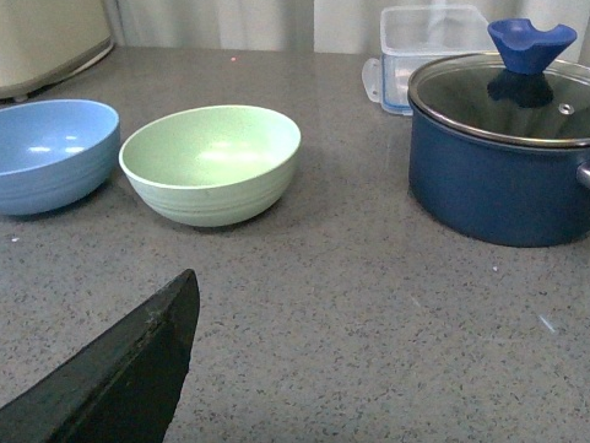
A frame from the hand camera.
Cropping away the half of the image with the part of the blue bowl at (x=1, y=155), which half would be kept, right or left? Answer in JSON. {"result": "right"}
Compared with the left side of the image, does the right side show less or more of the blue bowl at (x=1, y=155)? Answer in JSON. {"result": "less"}
